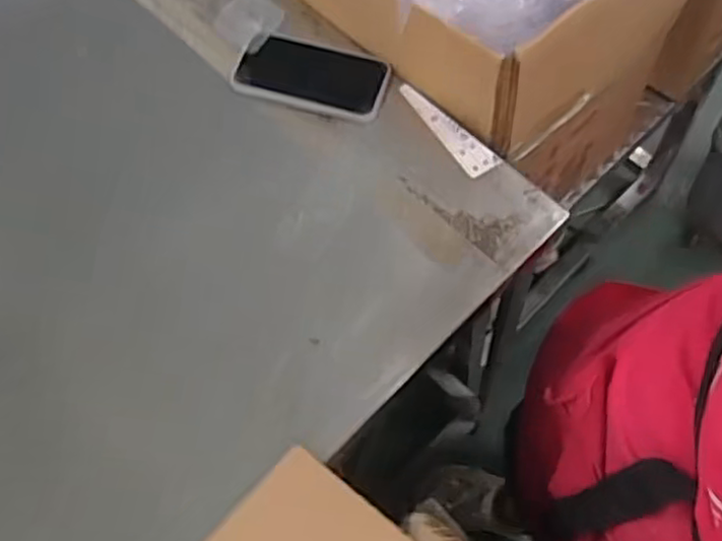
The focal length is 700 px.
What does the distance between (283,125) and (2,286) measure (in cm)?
30.5

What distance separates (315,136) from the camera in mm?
699

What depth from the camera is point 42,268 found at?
29.40 inches

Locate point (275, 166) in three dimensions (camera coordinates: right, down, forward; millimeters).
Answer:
(-78, -100, 715)

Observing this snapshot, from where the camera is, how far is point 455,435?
4.297 ft

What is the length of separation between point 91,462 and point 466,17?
59.3 centimetres

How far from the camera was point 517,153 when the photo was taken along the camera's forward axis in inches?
28.13

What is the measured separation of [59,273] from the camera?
749 millimetres

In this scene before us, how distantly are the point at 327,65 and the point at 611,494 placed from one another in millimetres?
496

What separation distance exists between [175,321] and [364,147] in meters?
0.251

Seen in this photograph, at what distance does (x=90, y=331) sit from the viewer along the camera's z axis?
0.723m

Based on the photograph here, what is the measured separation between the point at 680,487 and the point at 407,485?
0.959 metres

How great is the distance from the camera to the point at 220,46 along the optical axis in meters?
0.754

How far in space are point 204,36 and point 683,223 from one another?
1148 millimetres

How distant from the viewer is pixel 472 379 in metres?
1.324

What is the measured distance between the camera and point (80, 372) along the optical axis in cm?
70.7

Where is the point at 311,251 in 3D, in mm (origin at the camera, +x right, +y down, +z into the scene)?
(-41, -17, 663)

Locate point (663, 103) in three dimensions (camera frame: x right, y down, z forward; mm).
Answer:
(499, -276, 1101)
